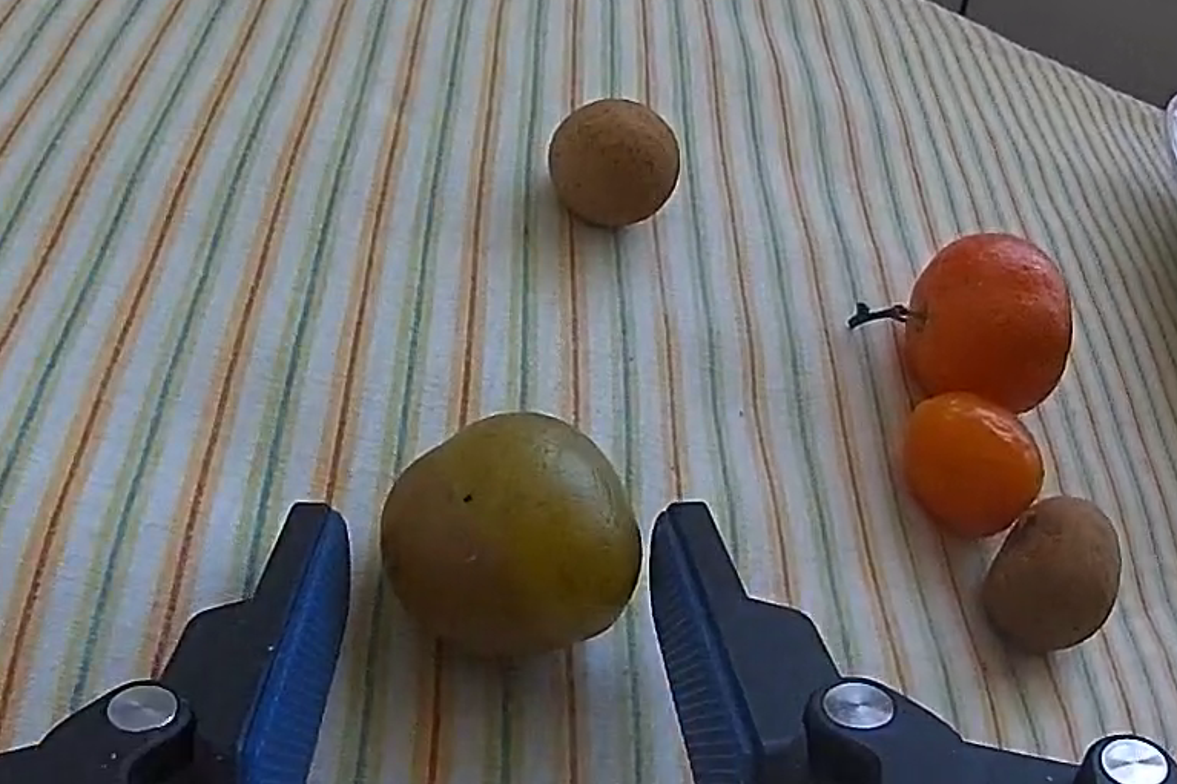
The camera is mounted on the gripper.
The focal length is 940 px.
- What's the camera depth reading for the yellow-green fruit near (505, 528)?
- about 106 mm
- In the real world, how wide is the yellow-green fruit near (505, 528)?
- about 31 mm
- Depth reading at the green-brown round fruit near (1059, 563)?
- about 132 mm
